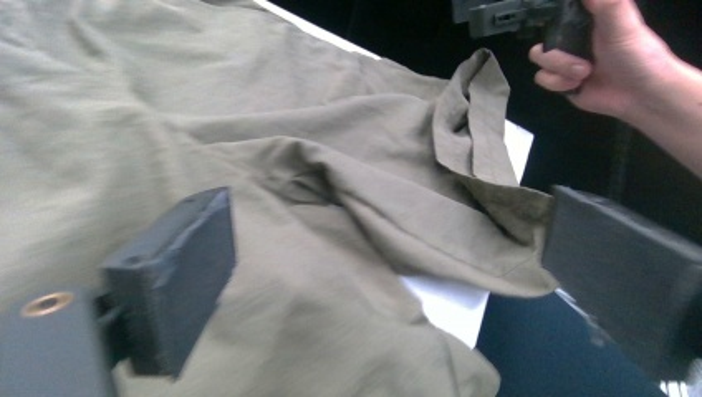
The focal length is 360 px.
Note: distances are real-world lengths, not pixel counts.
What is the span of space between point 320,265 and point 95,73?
0.771ft

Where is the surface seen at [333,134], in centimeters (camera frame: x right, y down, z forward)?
(-1.4, -5.1, 29.0)

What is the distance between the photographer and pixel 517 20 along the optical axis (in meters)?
0.309

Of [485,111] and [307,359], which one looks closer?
[307,359]

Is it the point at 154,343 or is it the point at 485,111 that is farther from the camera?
the point at 485,111

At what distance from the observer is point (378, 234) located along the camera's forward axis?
205mm

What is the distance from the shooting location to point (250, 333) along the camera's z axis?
0.482 ft

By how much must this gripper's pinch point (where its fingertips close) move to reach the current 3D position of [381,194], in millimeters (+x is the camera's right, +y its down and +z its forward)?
(8, -4, 102)

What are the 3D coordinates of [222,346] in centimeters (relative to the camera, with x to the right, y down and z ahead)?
(-5.2, 6.0, 14.5)

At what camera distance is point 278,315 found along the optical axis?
0.149m

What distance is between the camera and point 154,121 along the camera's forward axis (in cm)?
19.0

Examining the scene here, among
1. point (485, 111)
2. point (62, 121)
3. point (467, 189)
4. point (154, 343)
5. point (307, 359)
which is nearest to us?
point (154, 343)

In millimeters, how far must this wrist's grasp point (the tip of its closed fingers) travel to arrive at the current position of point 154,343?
70

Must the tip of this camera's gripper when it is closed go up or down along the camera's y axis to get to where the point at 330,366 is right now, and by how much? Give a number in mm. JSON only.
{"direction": "down", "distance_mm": 65}

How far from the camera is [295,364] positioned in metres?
0.143

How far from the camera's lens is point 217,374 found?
0.140 metres

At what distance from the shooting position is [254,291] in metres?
0.153

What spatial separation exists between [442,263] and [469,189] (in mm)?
83

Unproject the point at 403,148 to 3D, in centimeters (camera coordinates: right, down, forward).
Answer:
(4.4, -4.3, 30.4)

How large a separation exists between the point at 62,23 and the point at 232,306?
0.309 m

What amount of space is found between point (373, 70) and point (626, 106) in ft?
0.817

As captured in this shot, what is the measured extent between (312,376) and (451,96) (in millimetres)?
273

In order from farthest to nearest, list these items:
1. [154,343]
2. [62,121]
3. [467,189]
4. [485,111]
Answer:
[485,111]
[467,189]
[62,121]
[154,343]

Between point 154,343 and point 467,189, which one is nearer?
point 154,343

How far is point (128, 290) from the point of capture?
6.2cm

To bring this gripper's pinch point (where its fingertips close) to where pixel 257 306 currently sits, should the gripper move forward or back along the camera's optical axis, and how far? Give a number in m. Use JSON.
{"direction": "forward", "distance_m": 0.039}

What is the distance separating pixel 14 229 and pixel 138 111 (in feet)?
0.253
